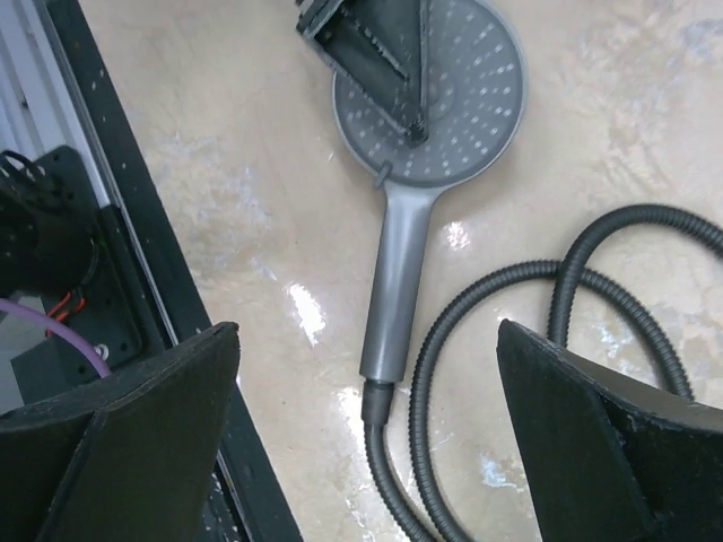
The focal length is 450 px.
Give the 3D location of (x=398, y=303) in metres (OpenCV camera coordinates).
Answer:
(0.018, 0.017, 0.298)

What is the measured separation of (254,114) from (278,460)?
0.274m

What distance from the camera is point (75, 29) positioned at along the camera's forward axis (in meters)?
0.414

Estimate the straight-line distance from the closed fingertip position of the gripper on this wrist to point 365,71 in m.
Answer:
0.152

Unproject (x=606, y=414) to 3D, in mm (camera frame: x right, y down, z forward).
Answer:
(43, 25, 80)

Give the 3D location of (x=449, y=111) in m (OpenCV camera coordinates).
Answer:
(0.052, -0.111, 0.295)

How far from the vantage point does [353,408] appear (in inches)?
12.58

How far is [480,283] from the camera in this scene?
30.6 centimetres

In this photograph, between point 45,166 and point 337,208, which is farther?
point 45,166

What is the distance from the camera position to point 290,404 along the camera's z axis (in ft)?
1.074

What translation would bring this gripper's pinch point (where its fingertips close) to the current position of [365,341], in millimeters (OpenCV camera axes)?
(-2, 26, 156)

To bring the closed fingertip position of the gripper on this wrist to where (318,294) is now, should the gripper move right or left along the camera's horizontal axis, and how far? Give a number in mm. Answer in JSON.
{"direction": "left", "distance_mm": 38}

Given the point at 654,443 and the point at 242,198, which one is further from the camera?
the point at 242,198

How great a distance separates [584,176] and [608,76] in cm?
7.9

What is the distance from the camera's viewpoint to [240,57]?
1.238 feet

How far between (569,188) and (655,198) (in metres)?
0.057

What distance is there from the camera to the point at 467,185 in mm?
328

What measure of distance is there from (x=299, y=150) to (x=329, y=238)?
7.7cm

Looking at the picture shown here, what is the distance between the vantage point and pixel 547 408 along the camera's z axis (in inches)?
4.20

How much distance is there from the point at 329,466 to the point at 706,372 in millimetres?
260

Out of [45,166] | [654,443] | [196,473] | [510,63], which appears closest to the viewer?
[654,443]

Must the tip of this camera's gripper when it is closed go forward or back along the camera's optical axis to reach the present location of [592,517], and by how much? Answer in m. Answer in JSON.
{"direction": "back", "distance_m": 0.064}

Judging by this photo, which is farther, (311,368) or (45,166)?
(45,166)

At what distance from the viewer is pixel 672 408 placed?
75mm

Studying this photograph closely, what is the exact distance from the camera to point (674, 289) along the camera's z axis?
0.968 feet

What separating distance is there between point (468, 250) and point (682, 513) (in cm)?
26.5

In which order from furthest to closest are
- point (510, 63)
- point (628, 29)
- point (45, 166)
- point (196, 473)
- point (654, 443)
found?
point (45, 166), point (628, 29), point (510, 63), point (196, 473), point (654, 443)
